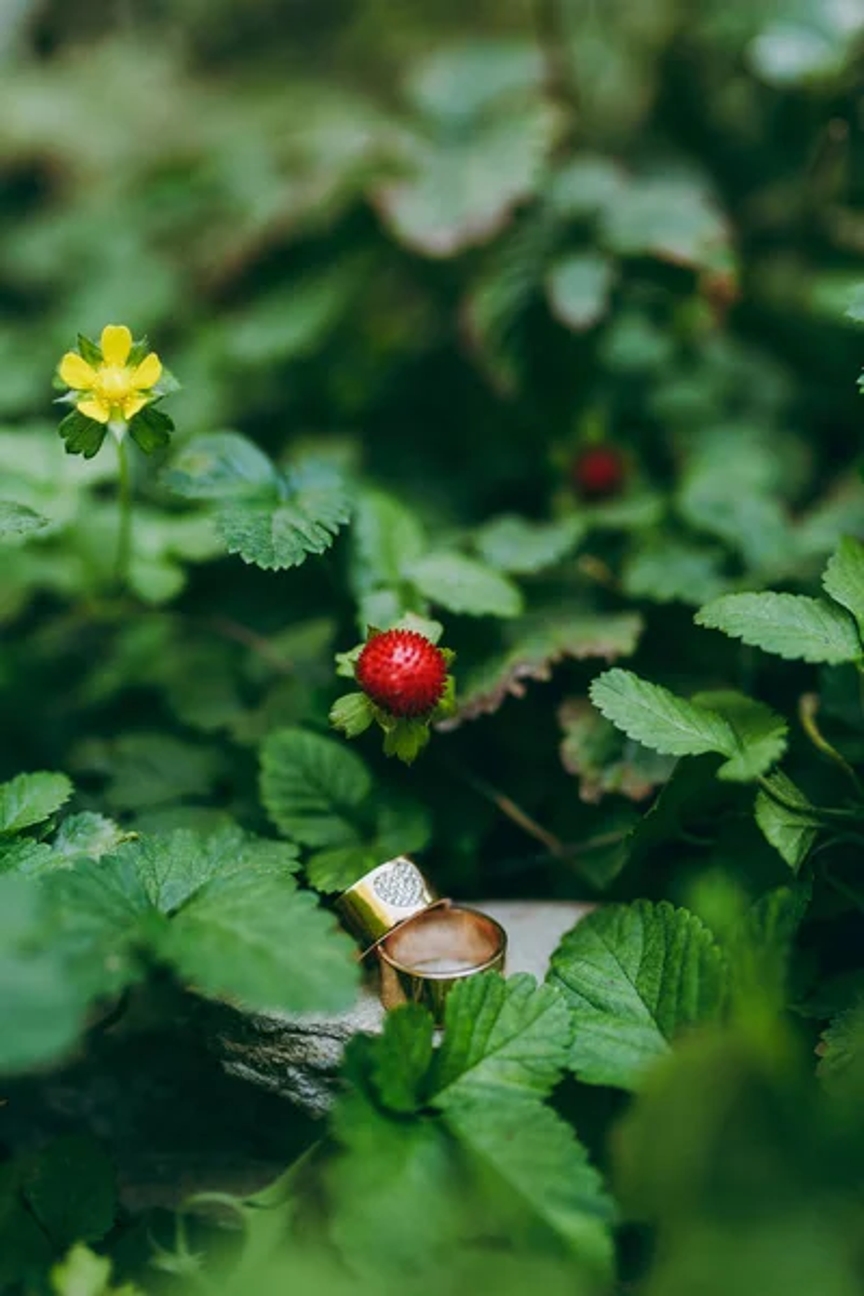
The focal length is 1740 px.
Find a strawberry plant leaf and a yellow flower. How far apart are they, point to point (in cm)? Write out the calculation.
Strawberry plant leaf: at (204, 921), depth ≈ 25.8 cm
Yellow flower: at (111, 379), depth ≈ 29.4 cm
Offset across the image ≈ 8.8 cm
Depth offset = 29.4 − 25.8 = 3.6 cm
Straight-line distance = √(offset across the image² + depth offset²) = √(8.8² + 3.6²) = 9.5 cm
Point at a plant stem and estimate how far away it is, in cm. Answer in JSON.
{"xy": [124, 513], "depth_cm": 32.5}
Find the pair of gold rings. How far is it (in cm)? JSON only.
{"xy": [420, 936], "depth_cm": 29.9}
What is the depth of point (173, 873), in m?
0.273
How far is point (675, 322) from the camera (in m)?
0.433
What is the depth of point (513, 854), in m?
0.337
